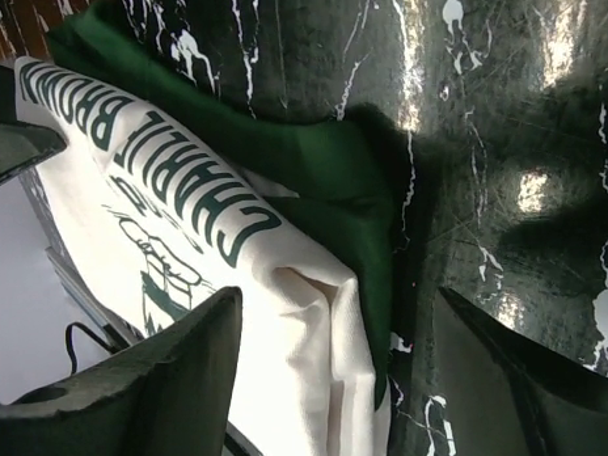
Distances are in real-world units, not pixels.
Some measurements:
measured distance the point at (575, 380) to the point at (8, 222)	85.4 centimeters
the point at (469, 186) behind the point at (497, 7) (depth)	2.9 centimeters
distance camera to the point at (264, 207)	18.8 centimeters
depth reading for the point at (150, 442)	7.9 centimeters
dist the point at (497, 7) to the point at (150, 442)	11.3 centimeters
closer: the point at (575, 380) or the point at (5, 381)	The point at (575, 380)
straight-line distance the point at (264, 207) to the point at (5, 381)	89.5 centimeters
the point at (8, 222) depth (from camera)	78.5 centimeters
